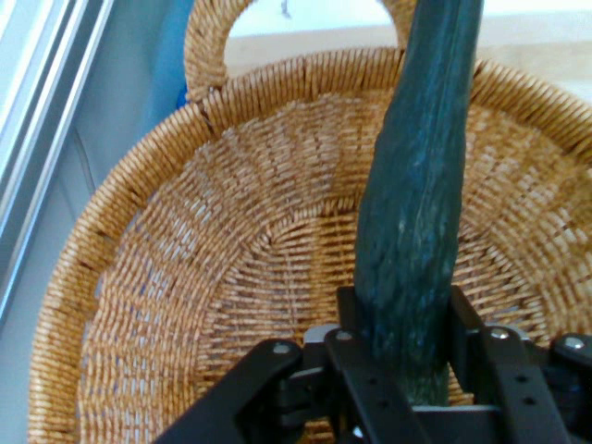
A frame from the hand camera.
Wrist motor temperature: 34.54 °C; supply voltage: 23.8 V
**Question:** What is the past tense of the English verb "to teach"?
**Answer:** The past tense of "to teach" is "taught".

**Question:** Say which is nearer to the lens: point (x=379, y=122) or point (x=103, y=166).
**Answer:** Point (x=379, y=122)

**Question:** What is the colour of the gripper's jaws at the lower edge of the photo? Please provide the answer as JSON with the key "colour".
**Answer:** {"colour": "black"}

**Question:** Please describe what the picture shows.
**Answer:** A black gripper holds a dark green cucumber over a round, woven brown basket.

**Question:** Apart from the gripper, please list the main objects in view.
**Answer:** A cucumber and a wicker basket

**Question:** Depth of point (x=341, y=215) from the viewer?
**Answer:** ~0.290 m

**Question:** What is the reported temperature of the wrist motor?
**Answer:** 34.54 °C

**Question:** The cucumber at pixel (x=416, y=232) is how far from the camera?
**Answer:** ~0.156 m

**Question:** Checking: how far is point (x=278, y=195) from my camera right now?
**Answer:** ~0.289 m

